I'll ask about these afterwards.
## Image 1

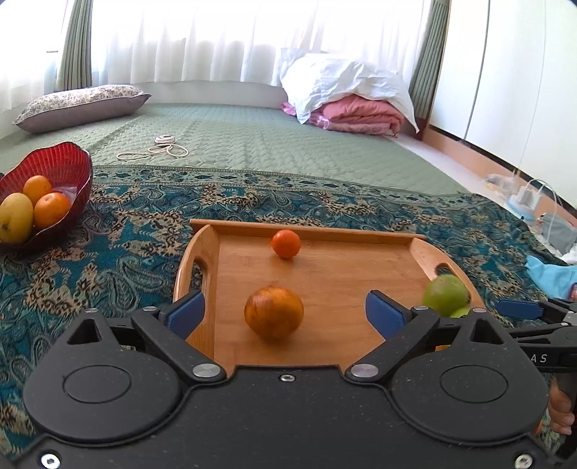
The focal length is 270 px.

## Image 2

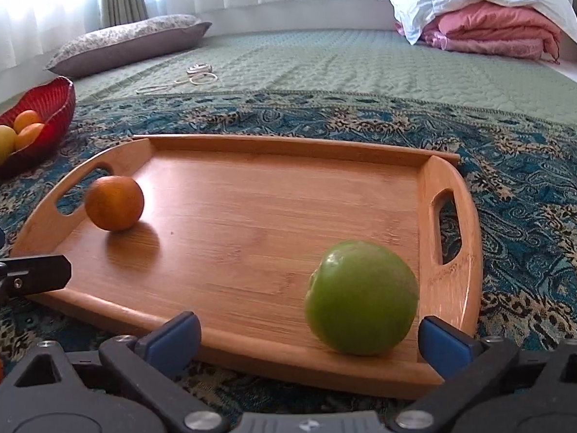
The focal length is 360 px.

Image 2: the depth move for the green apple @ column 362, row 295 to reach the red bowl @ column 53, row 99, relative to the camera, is farther
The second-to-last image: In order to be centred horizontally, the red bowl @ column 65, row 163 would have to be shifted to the right.
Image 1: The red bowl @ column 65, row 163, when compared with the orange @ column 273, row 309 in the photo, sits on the left.
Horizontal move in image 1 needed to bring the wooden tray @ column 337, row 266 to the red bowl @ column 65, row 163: left.
